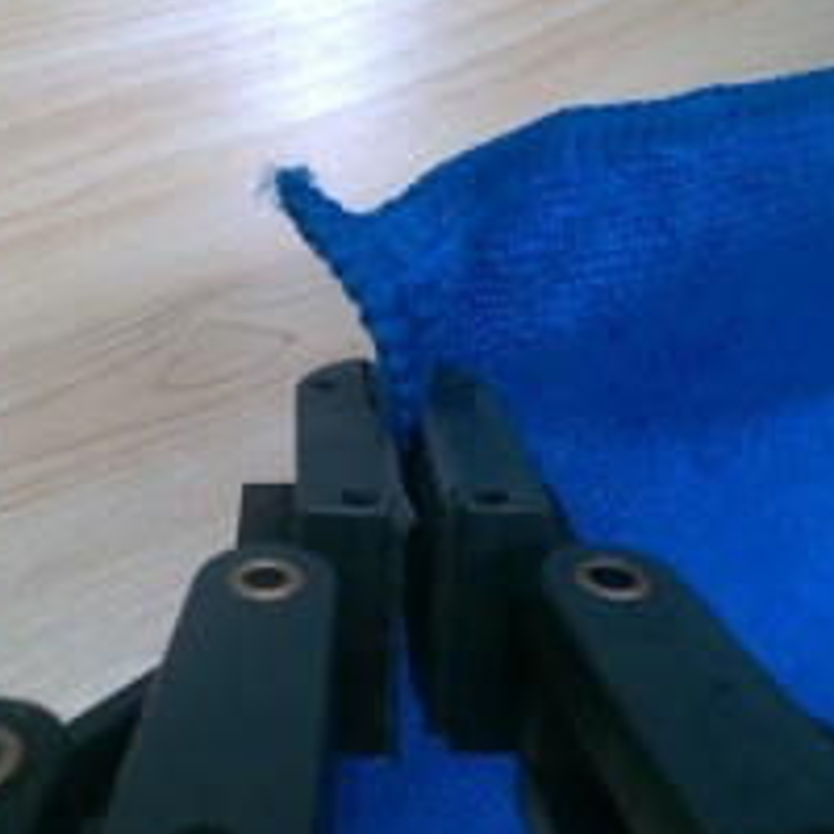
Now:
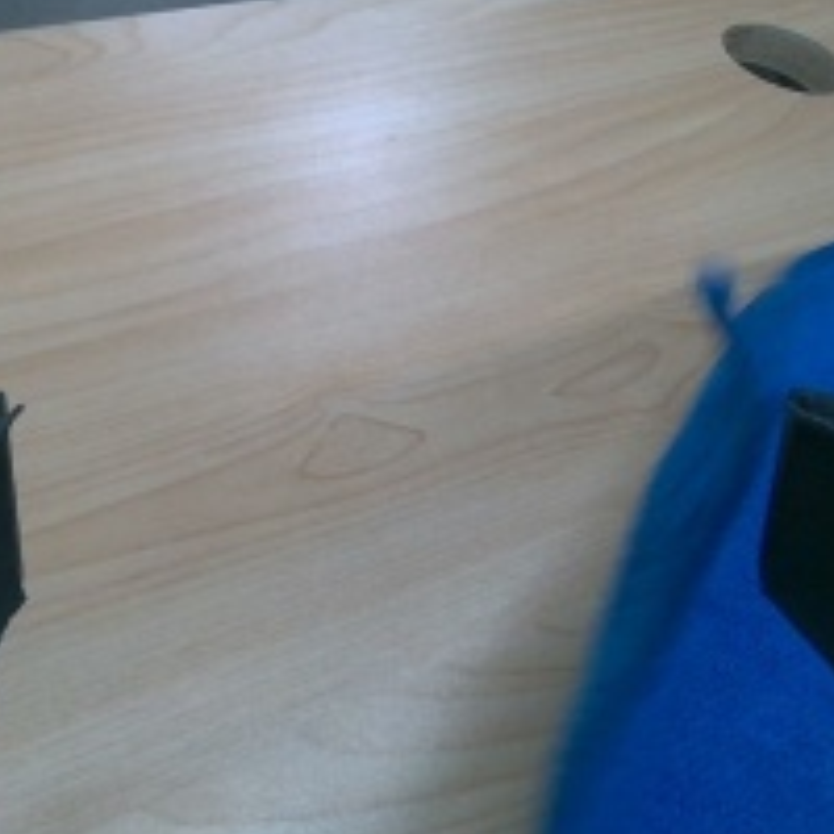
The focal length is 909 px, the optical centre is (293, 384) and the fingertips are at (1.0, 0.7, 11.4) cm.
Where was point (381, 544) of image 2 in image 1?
[243, 451]
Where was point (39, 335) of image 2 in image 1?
out of view
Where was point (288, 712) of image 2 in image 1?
[134, 630]
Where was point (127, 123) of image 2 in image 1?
out of view
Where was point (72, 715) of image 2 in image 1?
out of view
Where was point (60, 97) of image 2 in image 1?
out of view
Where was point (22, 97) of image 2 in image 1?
out of view
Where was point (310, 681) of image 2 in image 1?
[163, 595]
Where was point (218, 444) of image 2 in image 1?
[74, 359]
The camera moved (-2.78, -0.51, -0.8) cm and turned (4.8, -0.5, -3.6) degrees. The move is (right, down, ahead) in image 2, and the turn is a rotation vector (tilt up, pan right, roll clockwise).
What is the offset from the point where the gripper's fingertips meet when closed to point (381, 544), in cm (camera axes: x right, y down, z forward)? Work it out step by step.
In image 1: (243, 451)
Lens distortion: small
Without the rotation = (243, 451) rotated by (-4.8, 0.5, 3.6) degrees = (244, 525)
Disparity in x = 244 - 381 = -137 px
Pixels from centre = 244 - 293 = -49 px
Depth = (focal length * move right - pixels from centre * move ahead) / disparity = (909 * (-2.78) - (-49) * (-0.8)) / (-137) = (-2527.02 - 39.2) / (-137) = -2566.22 / (-137) = 18.7 cm
Right of the camera = (x - centre x) * depth / focal length = (381 - 293) * 18.7 / 909 = 1.8 cm
Down from the camera = (y - centre y) * depth / focal length = (544 - 384) * 18.7 / 909 = 3.3 cm
Offset = (right, down, depth) - fingertips = (1.8, 3.3, 18.7) - (1.0, 0.7, 11.4) = (0.8, 2.6, 7.3) cm
Between the fingers? no
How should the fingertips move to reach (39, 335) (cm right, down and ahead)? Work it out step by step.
In image 1: out of view, so can't triangulate
Depth by eye ≈ 21.2 cm
Right of the camera = (x - centre x) * depth / focal length = (39 - 293) * 21.2 / 909 = -5.9 cm
Down from the camera = (y - centre y) * depth / focal length = (335 - 384) * 21.2 / 909 = -1.1 cm
Offset = (right, down, depth) - fingertips = (-5.9, -1.1, 21.2) - (1.0, 0.7, 11.4) = (-6.9, -1.8, 9.8) cm
Between the fingers? no
